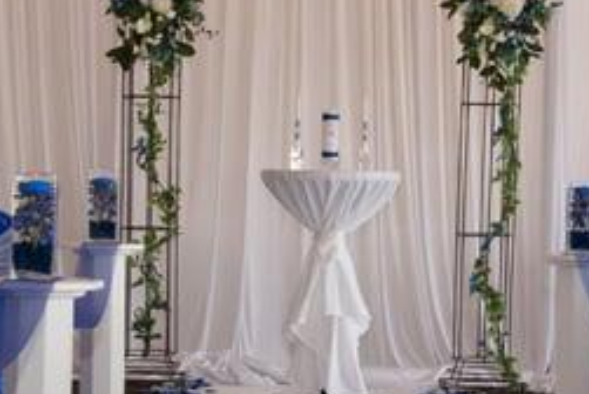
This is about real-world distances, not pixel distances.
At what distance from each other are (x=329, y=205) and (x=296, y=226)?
5.78ft

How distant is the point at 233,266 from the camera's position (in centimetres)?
909

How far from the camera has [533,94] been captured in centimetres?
888

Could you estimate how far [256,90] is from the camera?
29.5ft

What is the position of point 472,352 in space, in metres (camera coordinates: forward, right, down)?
(8.94, 0.97, 0.85)

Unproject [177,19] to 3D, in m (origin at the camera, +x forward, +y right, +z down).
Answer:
(7.83, -0.56, -0.84)

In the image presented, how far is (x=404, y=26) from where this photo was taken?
901cm

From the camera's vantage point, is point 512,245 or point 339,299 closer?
point 339,299

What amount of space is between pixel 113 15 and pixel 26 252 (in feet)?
14.1

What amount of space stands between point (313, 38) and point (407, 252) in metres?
1.28

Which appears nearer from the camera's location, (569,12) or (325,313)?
(325,313)

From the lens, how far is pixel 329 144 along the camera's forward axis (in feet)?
24.7

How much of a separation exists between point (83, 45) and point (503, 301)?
104 inches

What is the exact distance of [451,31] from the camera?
9.01m

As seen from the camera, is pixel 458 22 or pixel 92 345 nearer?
pixel 92 345

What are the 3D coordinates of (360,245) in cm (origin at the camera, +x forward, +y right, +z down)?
(909, 36, 27)

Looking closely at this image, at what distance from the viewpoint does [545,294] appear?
8.83 m

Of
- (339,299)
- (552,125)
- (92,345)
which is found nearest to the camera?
(92,345)

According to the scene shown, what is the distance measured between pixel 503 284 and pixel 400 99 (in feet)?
4.02

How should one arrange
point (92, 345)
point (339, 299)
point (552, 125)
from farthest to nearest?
1. point (552, 125)
2. point (339, 299)
3. point (92, 345)

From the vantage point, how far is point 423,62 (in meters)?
9.01

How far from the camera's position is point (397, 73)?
902cm

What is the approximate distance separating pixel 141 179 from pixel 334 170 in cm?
178
